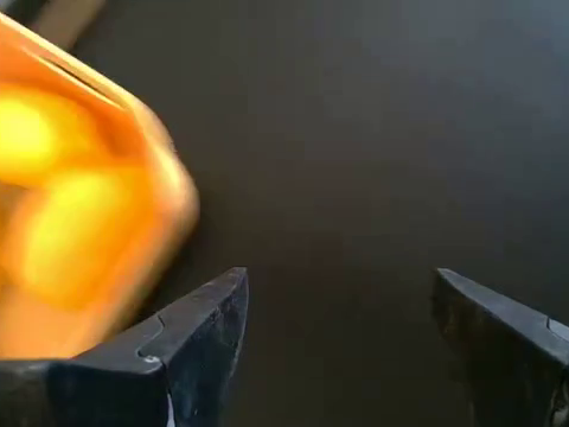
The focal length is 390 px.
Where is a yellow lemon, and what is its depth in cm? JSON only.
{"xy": [18, 132], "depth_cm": 17.9}
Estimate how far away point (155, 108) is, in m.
0.23
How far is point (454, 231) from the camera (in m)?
0.22
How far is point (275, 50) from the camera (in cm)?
23.2
